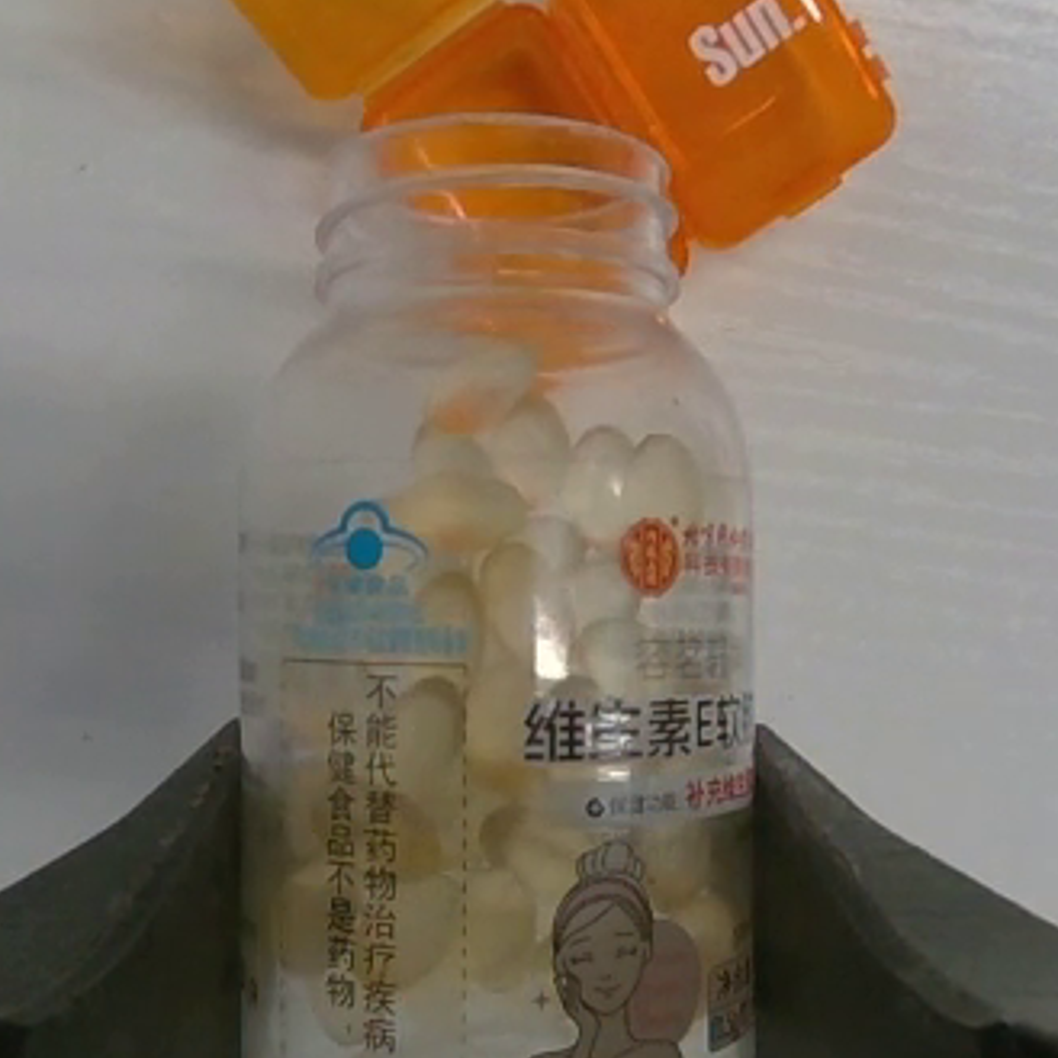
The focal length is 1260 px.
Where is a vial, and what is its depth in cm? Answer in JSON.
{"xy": [500, 522], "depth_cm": 10.7}
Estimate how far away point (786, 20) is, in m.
0.15
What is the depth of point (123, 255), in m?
0.18
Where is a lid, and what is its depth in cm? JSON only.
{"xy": [693, 8], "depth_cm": 14.6}
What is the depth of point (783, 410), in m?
0.18
